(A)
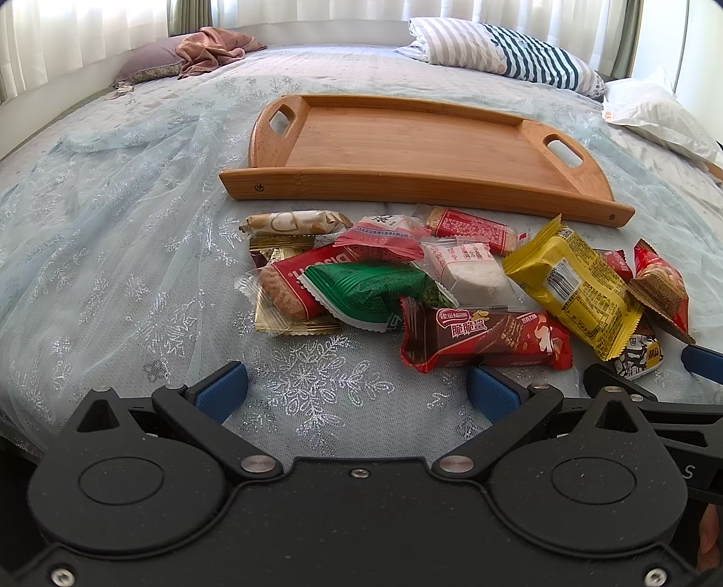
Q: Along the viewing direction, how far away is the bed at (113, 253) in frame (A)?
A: 19.5 centimeters
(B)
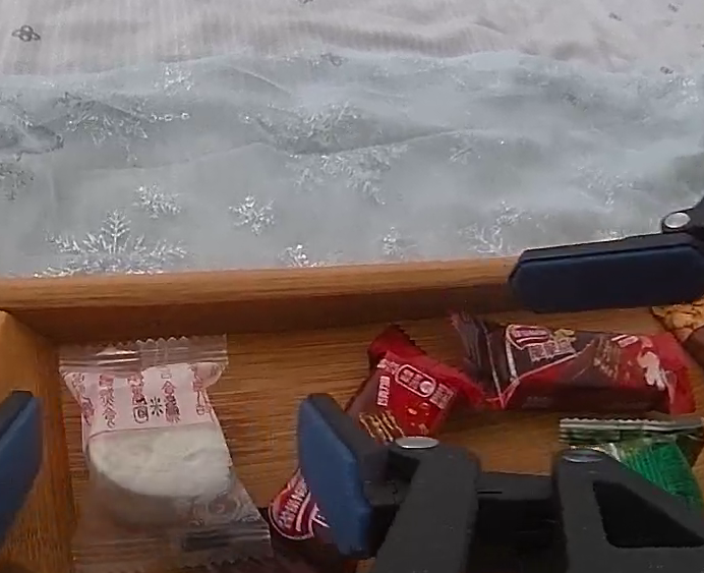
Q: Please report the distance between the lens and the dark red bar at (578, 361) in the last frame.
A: 24.3 centimeters
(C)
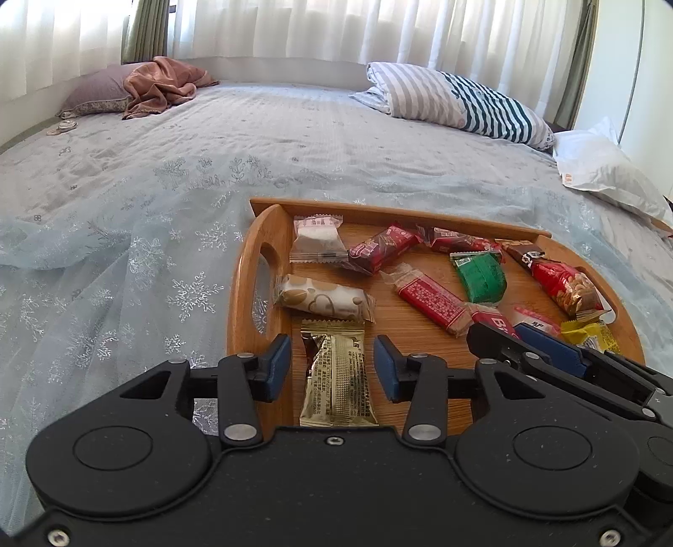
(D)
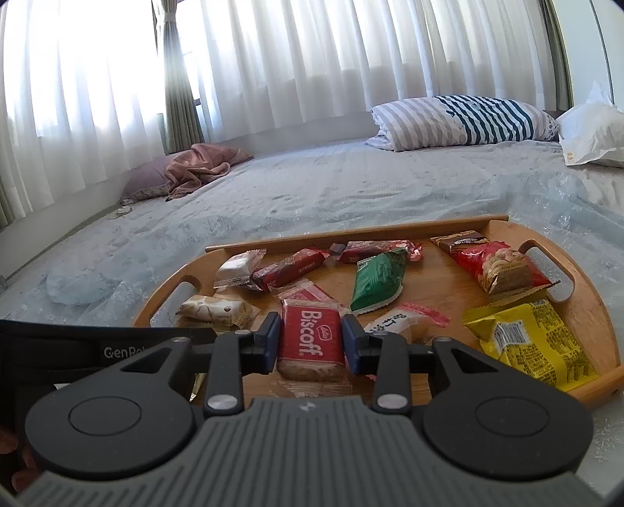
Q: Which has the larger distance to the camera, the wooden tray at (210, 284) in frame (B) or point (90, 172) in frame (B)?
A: Point (90, 172) in frame (B)
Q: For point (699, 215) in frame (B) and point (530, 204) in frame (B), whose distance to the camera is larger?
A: Point (530, 204) in frame (B)
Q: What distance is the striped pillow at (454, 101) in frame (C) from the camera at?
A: 101.3 centimeters
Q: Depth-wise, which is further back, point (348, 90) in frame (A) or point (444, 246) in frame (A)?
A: Point (348, 90) in frame (A)
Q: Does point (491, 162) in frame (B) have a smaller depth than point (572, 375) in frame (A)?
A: No
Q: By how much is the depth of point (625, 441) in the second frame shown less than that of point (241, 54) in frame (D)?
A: 113.9 centimeters
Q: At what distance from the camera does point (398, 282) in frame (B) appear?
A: 24.0 centimeters
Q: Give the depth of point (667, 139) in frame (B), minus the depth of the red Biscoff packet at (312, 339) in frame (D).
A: 29.4 centimeters
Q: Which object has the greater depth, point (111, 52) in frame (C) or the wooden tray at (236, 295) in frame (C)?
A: Point (111, 52) in frame (C)
